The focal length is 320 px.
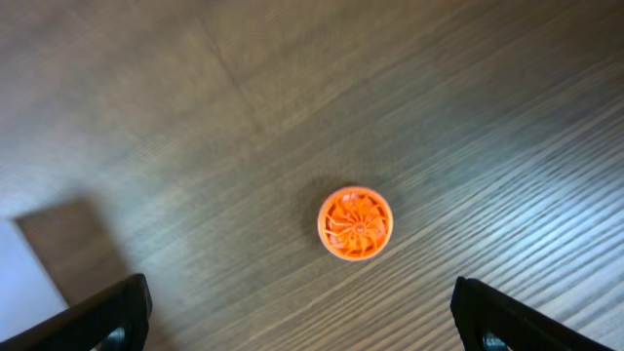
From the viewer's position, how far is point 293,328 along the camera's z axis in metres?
0.245

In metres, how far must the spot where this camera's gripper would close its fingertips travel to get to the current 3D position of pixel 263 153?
0.153

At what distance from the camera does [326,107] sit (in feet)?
0.768

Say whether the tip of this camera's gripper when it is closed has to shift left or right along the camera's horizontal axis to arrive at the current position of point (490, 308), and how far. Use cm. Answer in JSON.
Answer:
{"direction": "right", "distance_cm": 4.5}

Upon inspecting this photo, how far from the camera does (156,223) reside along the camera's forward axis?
237 mm

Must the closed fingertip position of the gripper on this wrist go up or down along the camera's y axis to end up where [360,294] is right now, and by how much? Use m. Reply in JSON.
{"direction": "down", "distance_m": 0.059}

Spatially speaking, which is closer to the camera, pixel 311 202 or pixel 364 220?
pixel 364 220

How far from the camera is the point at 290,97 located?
0.765 feet

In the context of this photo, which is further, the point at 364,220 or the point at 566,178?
the point at 566,178

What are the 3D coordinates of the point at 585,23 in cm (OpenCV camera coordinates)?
(20.7, -11.3, 23.5)

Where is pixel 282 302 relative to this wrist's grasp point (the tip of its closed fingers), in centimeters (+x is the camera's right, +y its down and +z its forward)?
(-2.1, 6.4, 14.8)

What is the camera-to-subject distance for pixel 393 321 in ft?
0.809

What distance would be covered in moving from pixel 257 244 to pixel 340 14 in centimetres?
18.1

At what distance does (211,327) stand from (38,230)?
148 mm

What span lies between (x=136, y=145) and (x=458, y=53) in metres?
0.249

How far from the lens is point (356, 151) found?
9.33 inches

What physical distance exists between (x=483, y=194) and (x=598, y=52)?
0.137 meters

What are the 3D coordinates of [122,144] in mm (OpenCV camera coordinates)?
(-138, -22, 232)

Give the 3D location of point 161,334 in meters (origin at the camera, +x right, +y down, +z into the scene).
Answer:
(-0.114, 0.124, 0.242)

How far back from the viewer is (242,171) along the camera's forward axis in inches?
9.28

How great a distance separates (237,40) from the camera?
230 millimetres

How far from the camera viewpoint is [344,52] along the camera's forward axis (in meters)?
0.232

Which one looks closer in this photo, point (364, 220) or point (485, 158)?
point (364, 220)

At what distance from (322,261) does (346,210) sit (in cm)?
5.2

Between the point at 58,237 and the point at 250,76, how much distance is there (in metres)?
0.188
